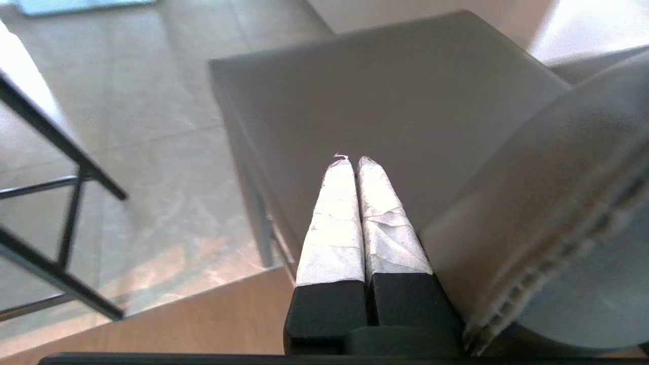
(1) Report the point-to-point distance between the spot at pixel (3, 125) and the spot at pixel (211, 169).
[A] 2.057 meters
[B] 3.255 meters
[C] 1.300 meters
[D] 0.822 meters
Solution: D
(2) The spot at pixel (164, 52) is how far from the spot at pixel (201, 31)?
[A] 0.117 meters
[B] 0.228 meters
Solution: B
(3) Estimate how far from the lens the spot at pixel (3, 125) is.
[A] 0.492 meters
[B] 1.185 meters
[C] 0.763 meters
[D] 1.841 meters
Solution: B
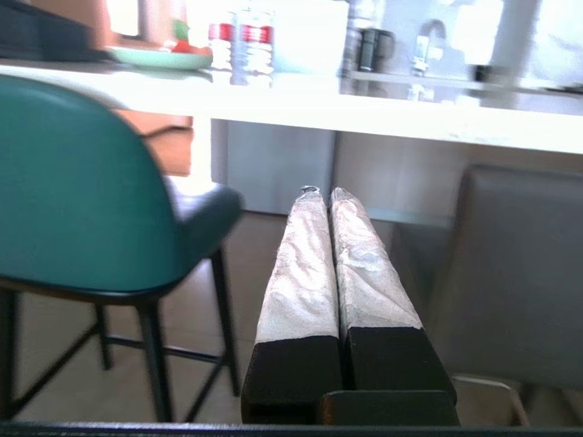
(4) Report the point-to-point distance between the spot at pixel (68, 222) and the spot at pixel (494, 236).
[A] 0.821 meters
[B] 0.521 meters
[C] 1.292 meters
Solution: B
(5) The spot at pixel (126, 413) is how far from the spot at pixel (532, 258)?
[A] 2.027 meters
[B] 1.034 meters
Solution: B
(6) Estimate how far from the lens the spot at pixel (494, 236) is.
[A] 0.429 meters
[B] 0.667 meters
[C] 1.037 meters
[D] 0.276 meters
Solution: A
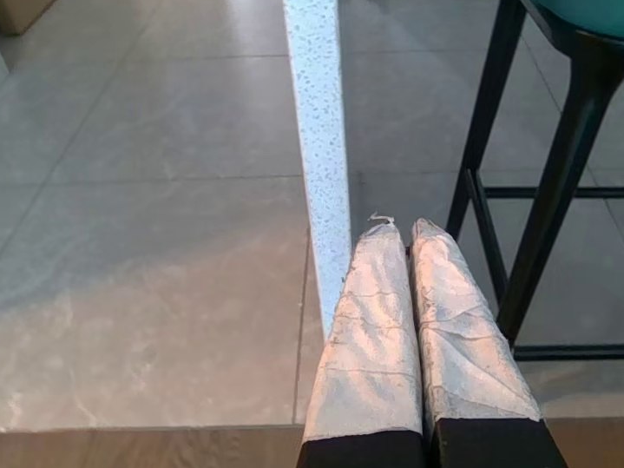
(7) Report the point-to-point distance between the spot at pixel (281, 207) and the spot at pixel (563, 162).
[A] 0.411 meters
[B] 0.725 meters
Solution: B
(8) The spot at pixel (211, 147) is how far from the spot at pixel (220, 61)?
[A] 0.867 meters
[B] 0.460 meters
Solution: B
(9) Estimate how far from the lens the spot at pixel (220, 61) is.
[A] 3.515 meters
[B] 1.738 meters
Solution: B
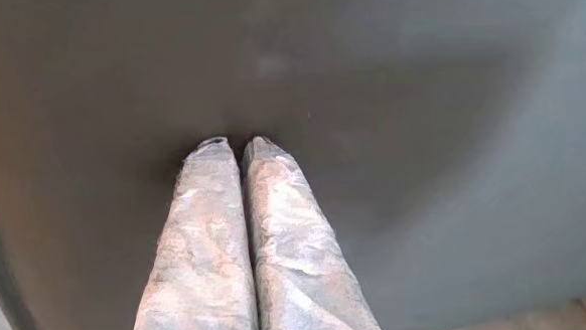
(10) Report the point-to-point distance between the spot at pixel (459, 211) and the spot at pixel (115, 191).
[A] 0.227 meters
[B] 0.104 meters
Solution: B
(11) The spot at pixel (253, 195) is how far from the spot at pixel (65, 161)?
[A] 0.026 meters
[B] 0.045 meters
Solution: B
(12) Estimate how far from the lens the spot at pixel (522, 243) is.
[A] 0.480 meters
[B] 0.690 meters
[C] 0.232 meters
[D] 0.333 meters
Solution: C
